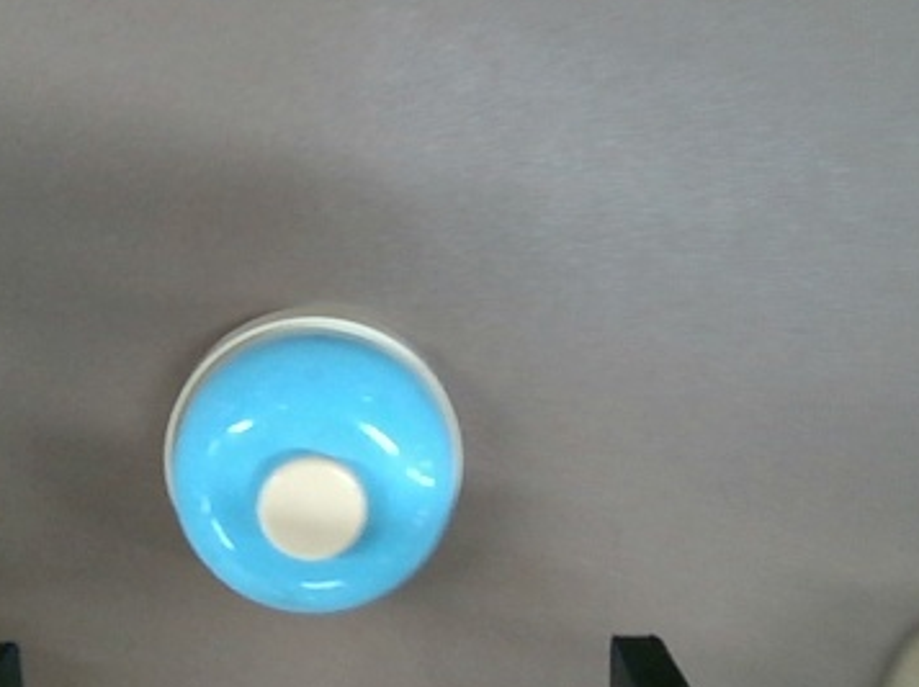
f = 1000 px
Input: Please report the distance between the lens and the bell at [315, 459]. [mm]
Output: Close to 188 millimetres.
Input: Quick check: width of the bell at [315, 459] in mm?
Output: About 60 millimetres, judging by the image.
